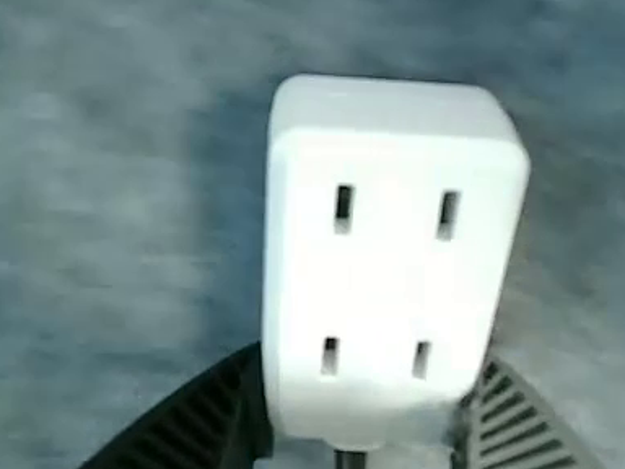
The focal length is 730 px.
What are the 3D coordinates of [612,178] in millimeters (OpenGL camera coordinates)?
(49, 9, -120)

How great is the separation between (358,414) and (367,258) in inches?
1.15

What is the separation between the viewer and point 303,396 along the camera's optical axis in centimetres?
11.6

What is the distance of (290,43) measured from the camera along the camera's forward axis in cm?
12.1

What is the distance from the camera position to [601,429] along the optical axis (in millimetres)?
137

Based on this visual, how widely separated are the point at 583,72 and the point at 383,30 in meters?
0.03

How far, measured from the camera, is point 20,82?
0.13 m

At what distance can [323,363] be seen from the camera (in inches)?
4.51

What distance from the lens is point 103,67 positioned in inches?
5.04

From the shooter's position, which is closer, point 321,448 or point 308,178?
point 308,178

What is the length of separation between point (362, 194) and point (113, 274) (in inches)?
2.51

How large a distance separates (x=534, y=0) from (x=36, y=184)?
0.302 ft

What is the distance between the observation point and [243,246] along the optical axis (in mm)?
135

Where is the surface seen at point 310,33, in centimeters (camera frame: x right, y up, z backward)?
(0.0, 3.2, -12.0)

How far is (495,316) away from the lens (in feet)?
0.43

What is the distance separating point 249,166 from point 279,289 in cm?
3.1

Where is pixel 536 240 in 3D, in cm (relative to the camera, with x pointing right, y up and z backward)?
(3.8, -0.1, -12.6)

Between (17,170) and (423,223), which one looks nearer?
(423,223)

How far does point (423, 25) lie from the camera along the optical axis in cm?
11.7

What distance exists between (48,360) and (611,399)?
4.35 inches
